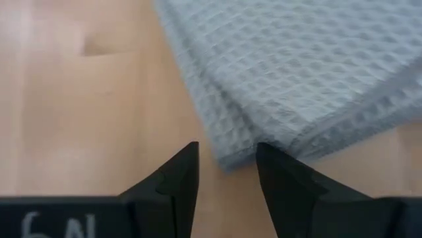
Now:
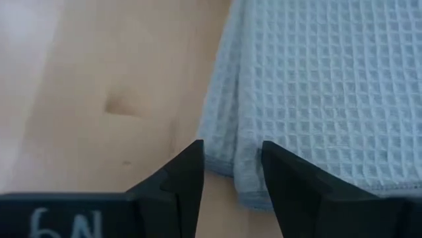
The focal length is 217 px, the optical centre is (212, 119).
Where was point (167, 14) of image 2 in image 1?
out of view
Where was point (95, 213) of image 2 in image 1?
on the gripper
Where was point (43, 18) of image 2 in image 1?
out of view
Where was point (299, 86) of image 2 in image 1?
out of view
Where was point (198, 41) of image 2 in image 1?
out of view
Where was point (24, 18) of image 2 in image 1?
out of view
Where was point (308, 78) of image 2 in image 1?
out of view
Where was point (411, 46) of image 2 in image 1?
out of view
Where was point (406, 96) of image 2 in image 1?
out of view
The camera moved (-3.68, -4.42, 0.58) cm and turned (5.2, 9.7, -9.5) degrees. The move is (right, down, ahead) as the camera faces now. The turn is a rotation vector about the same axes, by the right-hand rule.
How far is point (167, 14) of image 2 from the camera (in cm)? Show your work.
In image 1: out of view, so can't triangulate
Estimated depth ~ 14.8 cm
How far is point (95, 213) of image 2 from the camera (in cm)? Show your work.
In image 1: it moves with the camera, so can't triangulate
Estimated depth ~ 3.5 cm
